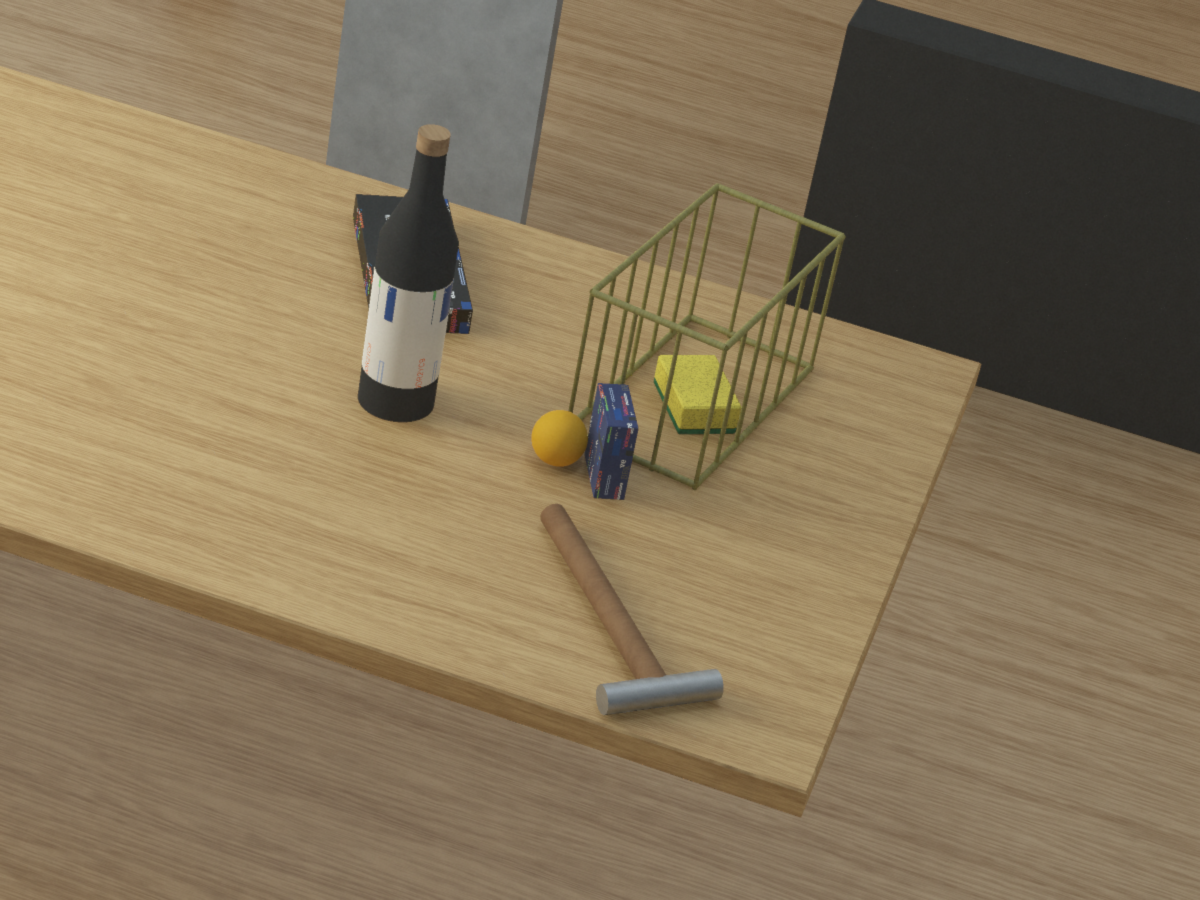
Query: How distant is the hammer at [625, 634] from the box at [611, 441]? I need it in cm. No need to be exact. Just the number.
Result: 24
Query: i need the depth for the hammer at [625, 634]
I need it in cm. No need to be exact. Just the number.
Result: 251
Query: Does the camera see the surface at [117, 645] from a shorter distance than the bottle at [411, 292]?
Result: No.
